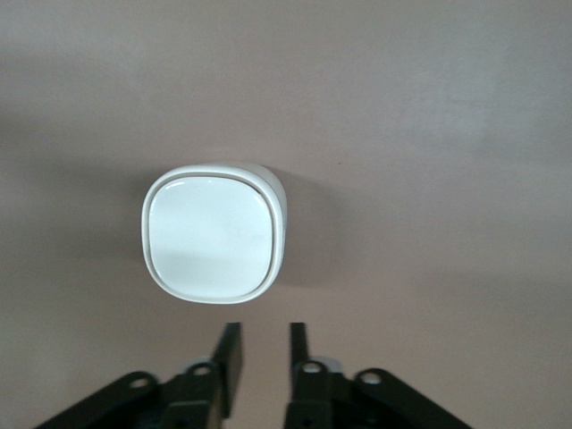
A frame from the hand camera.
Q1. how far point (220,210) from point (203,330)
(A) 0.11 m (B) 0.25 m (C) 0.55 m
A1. B

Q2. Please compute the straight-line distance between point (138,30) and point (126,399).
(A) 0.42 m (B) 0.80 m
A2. A

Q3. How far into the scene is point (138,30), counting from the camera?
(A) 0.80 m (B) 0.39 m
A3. B

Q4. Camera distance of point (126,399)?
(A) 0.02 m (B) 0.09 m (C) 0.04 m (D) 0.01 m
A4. B

